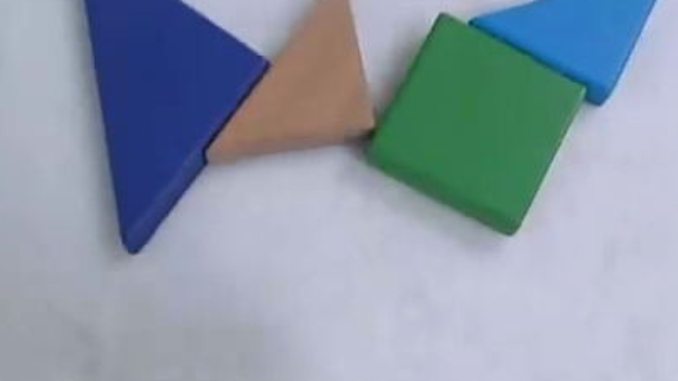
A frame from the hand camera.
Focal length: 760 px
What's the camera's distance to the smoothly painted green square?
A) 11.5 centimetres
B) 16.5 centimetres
B
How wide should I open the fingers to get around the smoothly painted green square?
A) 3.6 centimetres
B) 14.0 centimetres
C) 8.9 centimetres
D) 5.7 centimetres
A
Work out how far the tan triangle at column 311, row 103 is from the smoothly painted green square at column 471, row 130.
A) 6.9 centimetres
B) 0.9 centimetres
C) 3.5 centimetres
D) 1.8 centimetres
C
